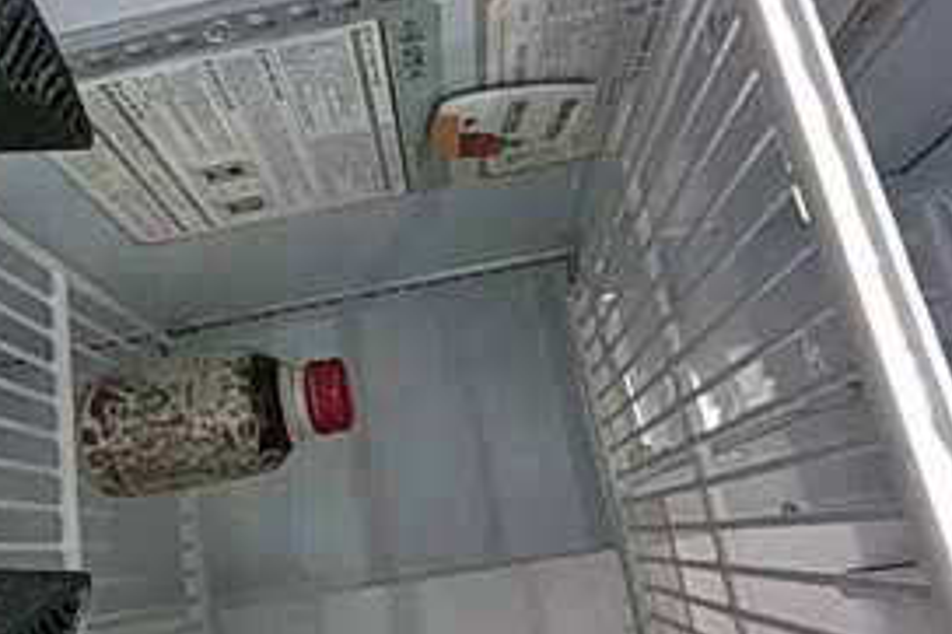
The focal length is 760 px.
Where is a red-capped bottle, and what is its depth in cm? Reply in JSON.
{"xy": [204, 418], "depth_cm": 35.4}
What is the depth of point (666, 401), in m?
0.343
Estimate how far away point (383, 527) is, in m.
0.508
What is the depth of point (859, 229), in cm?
16.7
